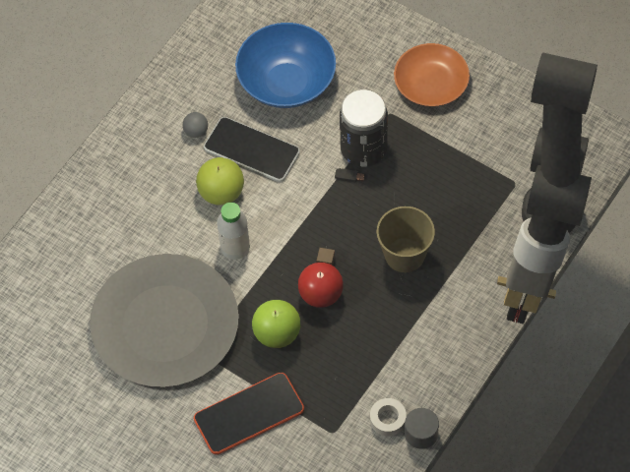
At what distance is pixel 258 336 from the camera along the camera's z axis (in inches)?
120.84

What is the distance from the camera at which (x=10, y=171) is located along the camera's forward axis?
158.16 inches

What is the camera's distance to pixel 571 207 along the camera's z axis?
2.727m

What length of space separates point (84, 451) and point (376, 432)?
451mm

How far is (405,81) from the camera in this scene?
333.5cm

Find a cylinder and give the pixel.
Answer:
(421, 428)

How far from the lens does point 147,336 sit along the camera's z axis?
3.116m

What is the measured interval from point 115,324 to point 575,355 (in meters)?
1.053

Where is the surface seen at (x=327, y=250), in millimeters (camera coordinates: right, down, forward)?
(20, 23, 3160)

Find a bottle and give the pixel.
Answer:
(233,232)

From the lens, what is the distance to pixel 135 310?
3139mm

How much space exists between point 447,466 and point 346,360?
66.3 centimetres

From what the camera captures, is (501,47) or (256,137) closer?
(256,137)

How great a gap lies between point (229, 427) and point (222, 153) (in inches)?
19.48

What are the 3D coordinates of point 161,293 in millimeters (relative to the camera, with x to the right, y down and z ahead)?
(-245, 92, 3153)

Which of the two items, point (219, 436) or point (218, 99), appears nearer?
point (219, 436)

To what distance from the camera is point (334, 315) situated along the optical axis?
3131 mm

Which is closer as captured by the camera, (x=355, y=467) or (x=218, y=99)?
(x=355, y=467)

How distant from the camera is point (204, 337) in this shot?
3.112 metres
